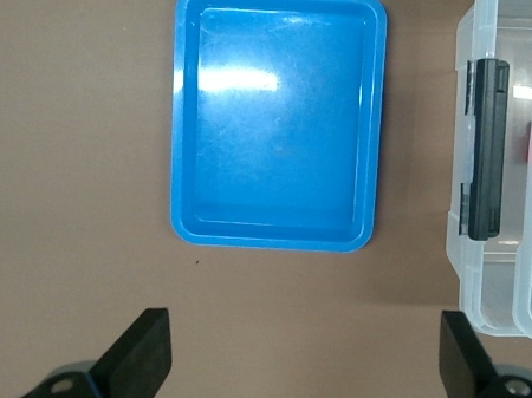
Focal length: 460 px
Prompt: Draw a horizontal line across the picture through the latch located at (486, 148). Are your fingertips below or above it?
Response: In the picture, the fingertips are below the latch located at (486, 148).

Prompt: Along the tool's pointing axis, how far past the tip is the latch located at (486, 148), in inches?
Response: Close to 11.3 in.

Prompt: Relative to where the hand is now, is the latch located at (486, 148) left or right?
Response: Going by the photo, right.

